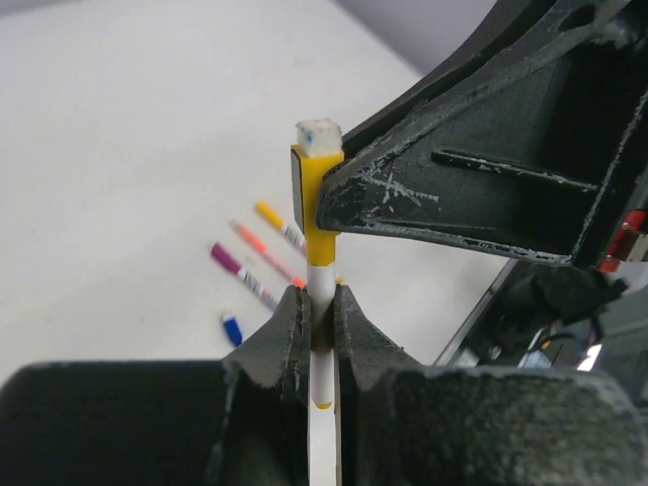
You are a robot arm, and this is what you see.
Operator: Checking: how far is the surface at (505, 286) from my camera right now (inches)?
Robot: Relative to the camera, the surface at (505, 286) sits at a depth of 21.1 in.
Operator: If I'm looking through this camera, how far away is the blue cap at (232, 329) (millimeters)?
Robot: Seen from the camera, the blue cap at (232, 329) lies at a depth of 404 mm.
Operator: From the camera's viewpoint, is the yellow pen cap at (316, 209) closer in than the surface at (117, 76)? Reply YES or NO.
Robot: YES.
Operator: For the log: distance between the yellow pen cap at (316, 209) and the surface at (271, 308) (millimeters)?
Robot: The 3D distance between the yellow pen cap at (316, 209) and the surface at (271, 308) comes to 343 mm.
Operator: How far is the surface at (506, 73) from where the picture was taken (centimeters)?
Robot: The estimated depth of the surface at (506, 73) from the camera is 9.6 cm.
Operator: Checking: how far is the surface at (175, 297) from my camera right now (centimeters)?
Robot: The camera is separated from the surface at (175, 297) by 41.2 cm.
